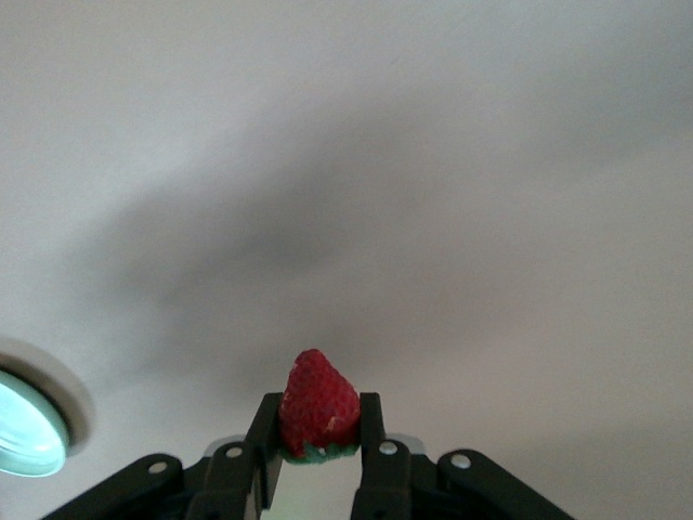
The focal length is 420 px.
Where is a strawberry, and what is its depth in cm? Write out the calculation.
Position in the image: (318, 403)
Endpoints: (319, 350), (319, 462)
Size in pixels = 462 − 350 = 112 px
True size ≈ 3.8 cm
Depth = focal length × true size / size in pixels = 420 × 3.8 / 112 = 14.2 cm
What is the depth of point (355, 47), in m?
0.282
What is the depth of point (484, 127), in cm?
29.3
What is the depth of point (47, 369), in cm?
49.3
